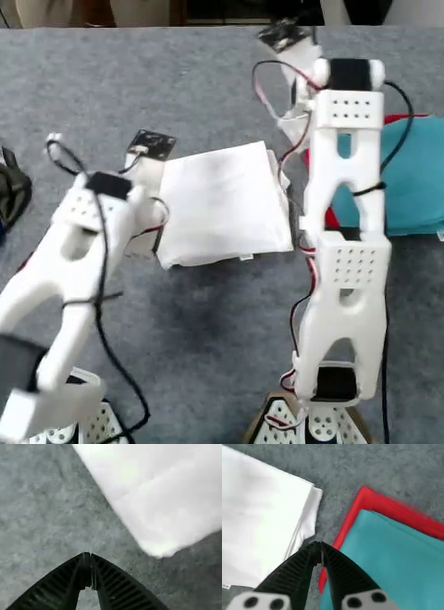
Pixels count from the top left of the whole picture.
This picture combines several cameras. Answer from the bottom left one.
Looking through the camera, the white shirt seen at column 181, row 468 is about 5.7 inches away.
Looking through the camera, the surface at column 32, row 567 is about 6.9 inches away.
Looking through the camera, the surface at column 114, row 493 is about 5.8 inches away.
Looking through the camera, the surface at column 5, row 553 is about 6.7 inches away.
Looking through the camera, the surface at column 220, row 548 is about 6.8 inches away.
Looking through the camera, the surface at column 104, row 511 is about 6.3 inches away.
